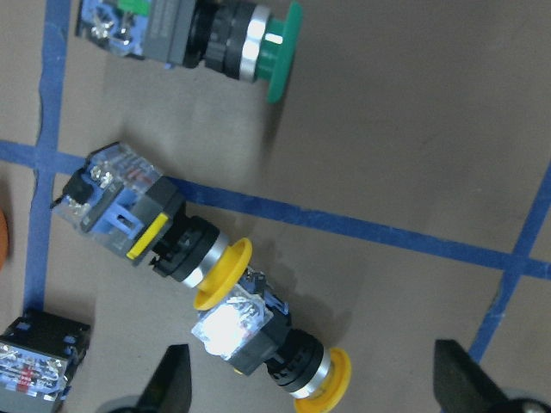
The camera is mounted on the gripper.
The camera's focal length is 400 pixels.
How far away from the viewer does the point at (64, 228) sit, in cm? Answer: That's 19.3 cm.
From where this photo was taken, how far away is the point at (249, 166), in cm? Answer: Roughly 19.0 cm.
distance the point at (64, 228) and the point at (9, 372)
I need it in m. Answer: It comes to 0.069 m.
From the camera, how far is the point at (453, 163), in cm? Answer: 19.6 cm or so.
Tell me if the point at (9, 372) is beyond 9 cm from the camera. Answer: yep
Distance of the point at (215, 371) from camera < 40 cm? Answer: yep
